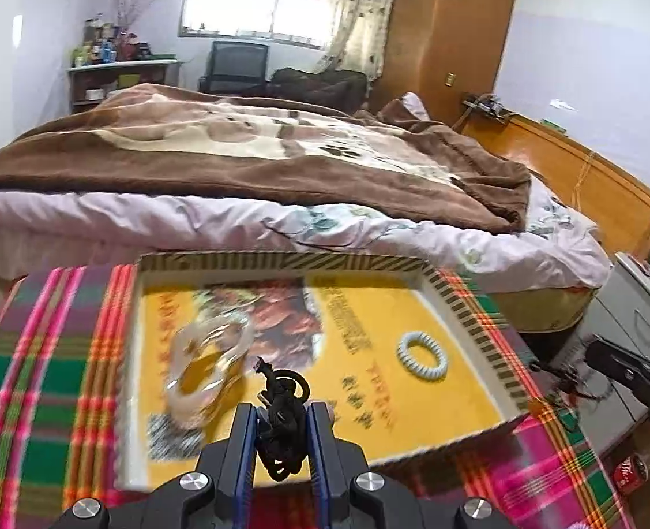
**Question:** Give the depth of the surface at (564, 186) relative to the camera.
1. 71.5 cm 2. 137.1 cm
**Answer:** 2. 137.1 cm

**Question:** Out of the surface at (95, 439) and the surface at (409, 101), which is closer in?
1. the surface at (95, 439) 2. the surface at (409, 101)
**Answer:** 1. the surface at (95, 439)

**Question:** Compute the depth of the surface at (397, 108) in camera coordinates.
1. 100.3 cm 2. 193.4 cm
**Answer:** 2. 193.4 cm

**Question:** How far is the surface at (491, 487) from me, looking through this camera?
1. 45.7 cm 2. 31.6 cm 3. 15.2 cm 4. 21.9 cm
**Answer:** 4. 21.9 cm

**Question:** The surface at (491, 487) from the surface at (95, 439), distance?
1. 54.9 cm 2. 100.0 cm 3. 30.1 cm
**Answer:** 3. 30.1 cm

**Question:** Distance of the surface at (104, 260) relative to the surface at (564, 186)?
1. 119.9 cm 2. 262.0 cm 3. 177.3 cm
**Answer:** 3. 177.3 cm

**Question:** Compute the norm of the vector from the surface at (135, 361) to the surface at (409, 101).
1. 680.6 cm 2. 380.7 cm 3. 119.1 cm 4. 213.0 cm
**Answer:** 4. 213.0 cm

